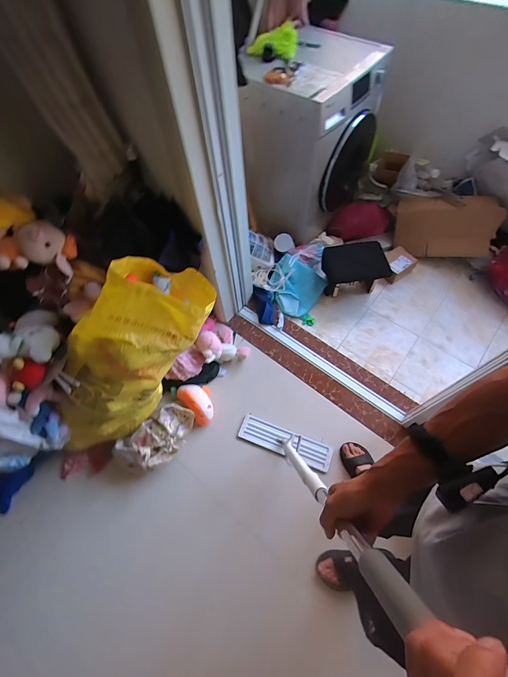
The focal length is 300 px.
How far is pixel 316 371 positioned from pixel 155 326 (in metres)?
0.865

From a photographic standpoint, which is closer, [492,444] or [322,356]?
[492,444]

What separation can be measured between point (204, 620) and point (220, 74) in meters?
1.842

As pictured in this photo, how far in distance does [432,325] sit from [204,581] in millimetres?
1680

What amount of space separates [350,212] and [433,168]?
2.194 feet

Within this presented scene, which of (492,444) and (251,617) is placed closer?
(492,444)

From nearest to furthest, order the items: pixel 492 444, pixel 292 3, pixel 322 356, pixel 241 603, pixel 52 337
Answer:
pixel 492 444 → pixel 52 337 → pixel 241 603 → pixel 322 356 → pixel 292 3

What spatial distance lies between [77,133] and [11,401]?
0.907 meters

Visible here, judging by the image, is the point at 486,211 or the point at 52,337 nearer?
the point at 52,337

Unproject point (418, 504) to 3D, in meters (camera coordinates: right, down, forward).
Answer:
(0.278, 0.281, 0.516)

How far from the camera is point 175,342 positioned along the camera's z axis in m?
1.089

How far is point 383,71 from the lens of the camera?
171.8 cm

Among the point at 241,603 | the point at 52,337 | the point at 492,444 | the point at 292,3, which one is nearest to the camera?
the point at 492,444

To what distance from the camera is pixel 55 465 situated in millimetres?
1374

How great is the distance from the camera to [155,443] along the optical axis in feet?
4.307

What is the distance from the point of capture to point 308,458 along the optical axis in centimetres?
134.8

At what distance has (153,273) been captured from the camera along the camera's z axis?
1131 mm

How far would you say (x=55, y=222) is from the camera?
113.8 centimetres

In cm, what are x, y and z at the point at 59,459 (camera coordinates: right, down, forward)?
(-88.2, 54.8, 137.9)

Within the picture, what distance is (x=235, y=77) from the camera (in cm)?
87.2

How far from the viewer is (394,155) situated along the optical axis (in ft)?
7.118

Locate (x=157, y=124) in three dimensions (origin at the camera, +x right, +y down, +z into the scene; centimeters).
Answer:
(-27.6, -60.9, 86.8)

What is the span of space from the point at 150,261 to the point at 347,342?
42.52 inches
